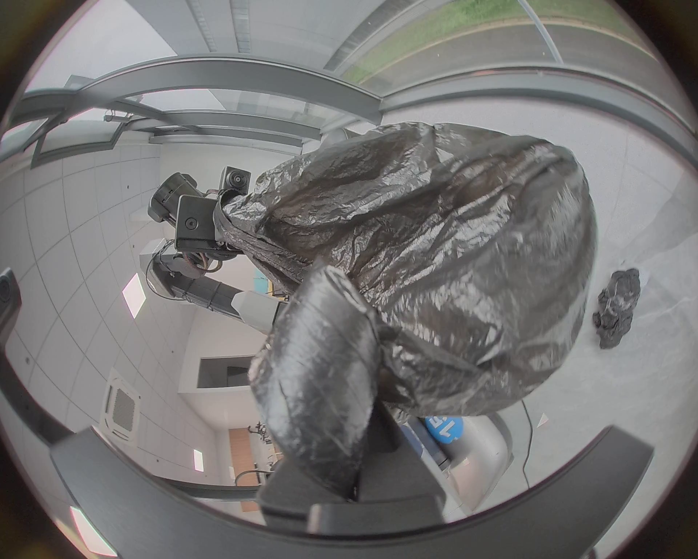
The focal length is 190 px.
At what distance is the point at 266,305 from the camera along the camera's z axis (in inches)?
17.57

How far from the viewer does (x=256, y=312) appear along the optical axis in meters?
0.427

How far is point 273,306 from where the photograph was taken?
0.459 meters
